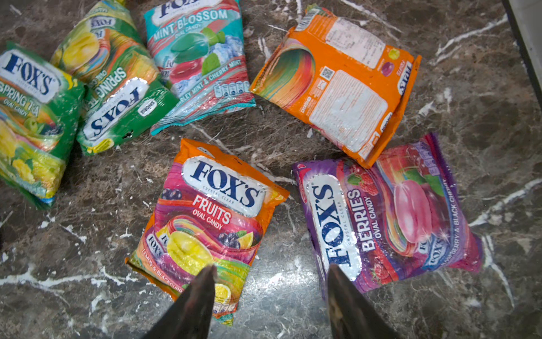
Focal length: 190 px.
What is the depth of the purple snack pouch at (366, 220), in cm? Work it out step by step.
Real span ≈ 13.8 cm
Opposite edges: (310, 233), (458, 201)
Span in pixels = sqrt((458 - 310)^2 + (233 - 201)^2) = 151 px
Distance = focal length * real span / span in pixels = 190 * 13.8 / 151 = 17.4 cm
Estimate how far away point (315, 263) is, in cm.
21.2
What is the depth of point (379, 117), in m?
0.19
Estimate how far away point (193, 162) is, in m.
0.20
